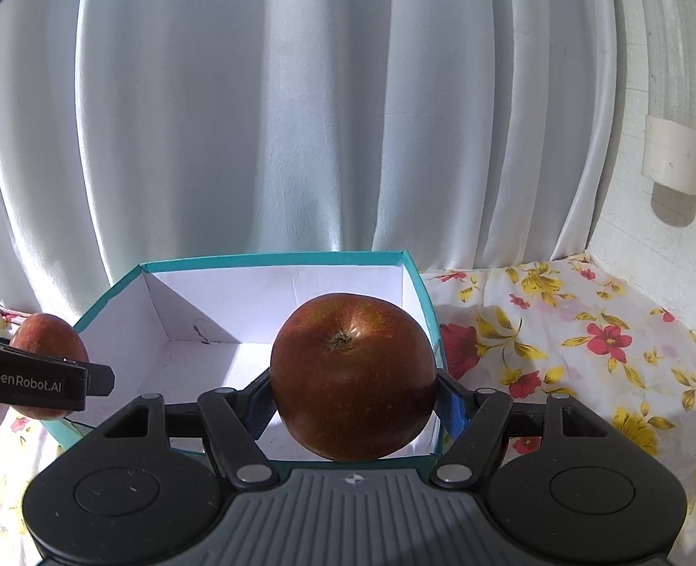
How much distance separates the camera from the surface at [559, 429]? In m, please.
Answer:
0.064 metres
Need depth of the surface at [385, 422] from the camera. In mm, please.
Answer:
99 millimetres
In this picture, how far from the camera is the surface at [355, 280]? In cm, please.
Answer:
31.3 centimetres
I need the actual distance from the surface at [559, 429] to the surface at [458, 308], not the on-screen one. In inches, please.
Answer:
13.5 inches
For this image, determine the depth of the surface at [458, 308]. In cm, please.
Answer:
39.7 centimetres
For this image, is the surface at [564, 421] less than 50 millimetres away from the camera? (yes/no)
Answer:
No
